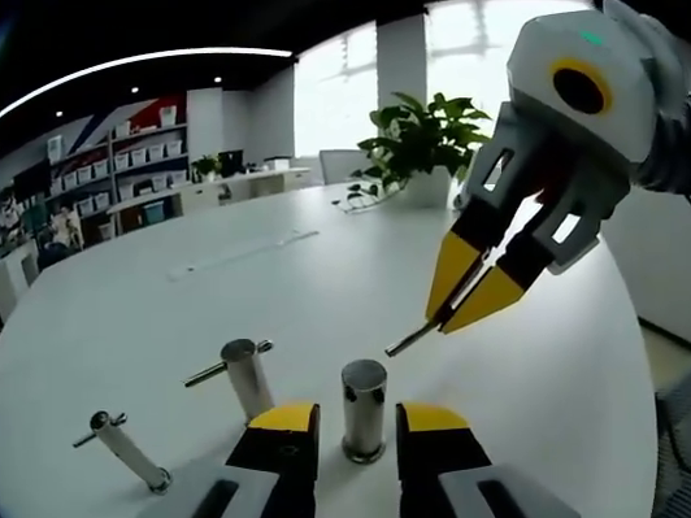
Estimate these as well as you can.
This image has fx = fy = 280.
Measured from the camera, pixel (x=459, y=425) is 8 centimeters away.
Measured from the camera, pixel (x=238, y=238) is 54 centimeters away.
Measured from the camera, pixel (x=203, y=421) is 14 centimeters away.
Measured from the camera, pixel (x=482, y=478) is 5 centimeters away.
